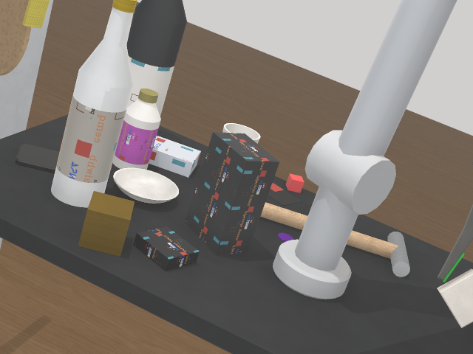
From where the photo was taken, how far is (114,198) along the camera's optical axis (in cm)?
105.8

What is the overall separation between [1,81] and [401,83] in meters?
0.816

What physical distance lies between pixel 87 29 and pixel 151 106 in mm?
3918

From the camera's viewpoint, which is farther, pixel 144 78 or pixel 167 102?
pixel 167 102

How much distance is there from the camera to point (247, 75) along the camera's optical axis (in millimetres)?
5166

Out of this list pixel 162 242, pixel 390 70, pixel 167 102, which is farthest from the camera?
pixel 167 102

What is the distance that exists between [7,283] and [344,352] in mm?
1554

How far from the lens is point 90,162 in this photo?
110.1cm

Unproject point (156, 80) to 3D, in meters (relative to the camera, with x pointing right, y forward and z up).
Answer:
(-0.134, 1.327, 0.162)

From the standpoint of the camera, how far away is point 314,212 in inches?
42.67

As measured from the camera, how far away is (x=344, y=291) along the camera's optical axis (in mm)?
1122

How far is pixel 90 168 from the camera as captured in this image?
1.105 meters

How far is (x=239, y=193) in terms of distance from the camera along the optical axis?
1.086 m

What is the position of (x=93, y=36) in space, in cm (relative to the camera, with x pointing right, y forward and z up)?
(-88.7, 491.0, 87.3)

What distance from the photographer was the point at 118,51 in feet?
3.475

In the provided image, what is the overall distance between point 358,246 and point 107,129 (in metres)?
0.452

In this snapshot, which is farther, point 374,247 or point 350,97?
point 350,97
